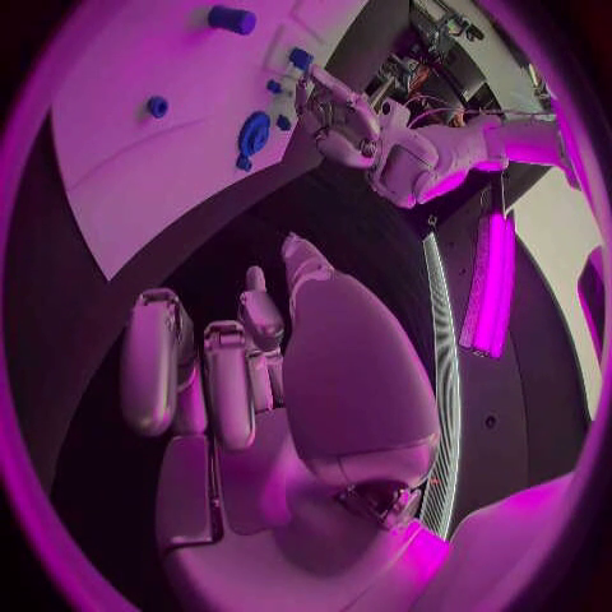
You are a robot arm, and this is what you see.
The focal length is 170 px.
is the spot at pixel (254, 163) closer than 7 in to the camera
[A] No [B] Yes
A
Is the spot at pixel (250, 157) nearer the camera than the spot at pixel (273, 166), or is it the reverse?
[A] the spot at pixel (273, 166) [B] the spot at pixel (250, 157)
B
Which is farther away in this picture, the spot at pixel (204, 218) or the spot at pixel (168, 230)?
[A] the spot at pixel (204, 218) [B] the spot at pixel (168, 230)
A
